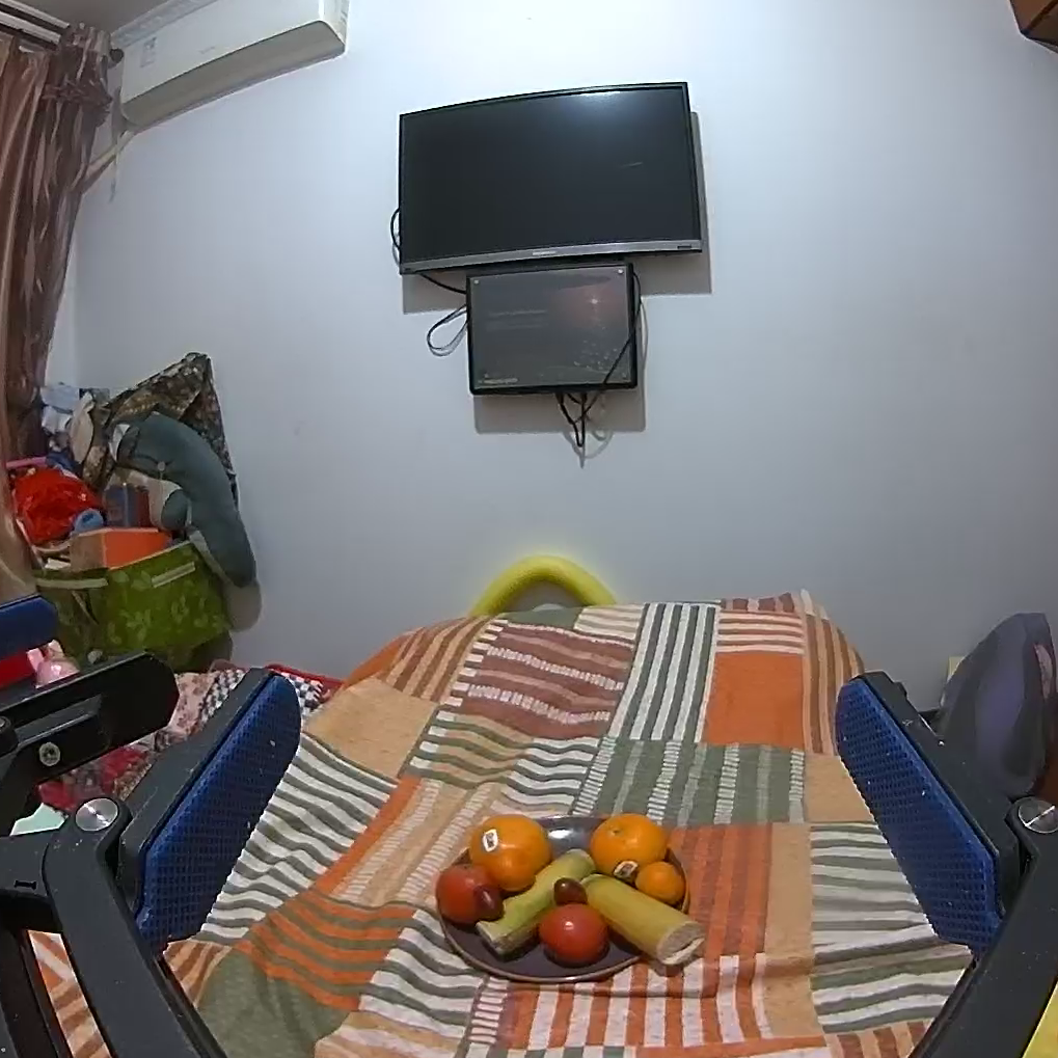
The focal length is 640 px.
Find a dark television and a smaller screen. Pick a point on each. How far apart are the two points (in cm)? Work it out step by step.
Dark television: at (547, 177), depth ~ 139.1 cm
Smaller screen: at (552, 327), depth ~ 144.3 cm
Offset in the image plane ~ 37.1 cm
Depth offset = 144.3 - 139.1 = 5.2 cm
Straight-line distance = sqrt(offset in the image plane**2 + depth offset**2) = sqrt(37.1**2 + 5.2**2) = 37.5 cm
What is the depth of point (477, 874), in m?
0.42
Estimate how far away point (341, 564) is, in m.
1.72
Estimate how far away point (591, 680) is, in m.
0.78
